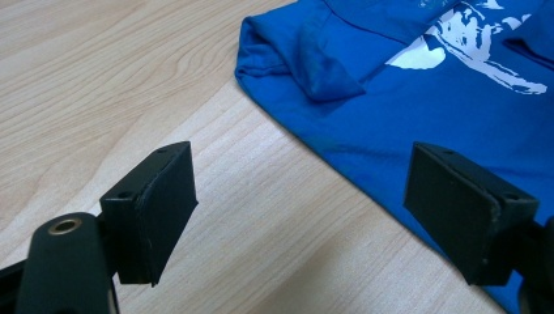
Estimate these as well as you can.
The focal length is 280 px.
<question>does the point at (533, 275) sit further than 40 mm away from the lens
Yes or no?</question>
<answer>Yes.</answer>
<question>From where this photo was taken, how far away is the point at (444, 42), in millimeters?</question>
<answer>Roughly 206 mm.</answer>
<question>How far off is the point at (208, 152) from the point at (318, 145), in millimeters?</question>
<answer>Roughly 61 mm.</answer>
<question>Tell me the distance from the camera to the point at (318, 145). Report lengths in millimeters.</question>
<answer>Roughly 158 mm.</answer>
